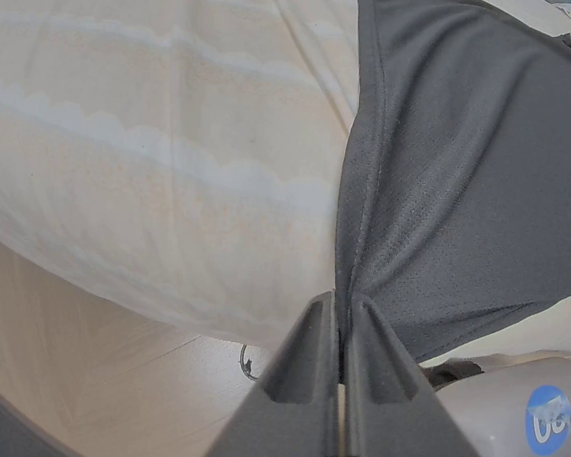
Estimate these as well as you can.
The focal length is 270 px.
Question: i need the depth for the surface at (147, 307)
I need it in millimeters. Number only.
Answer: 161

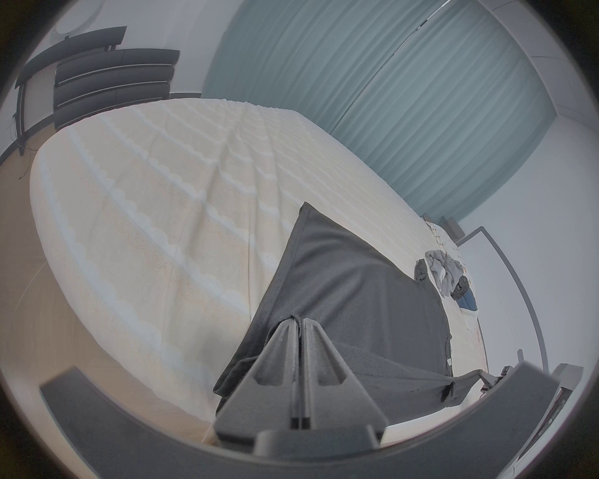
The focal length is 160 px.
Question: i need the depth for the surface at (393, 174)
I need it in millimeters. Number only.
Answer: 1397

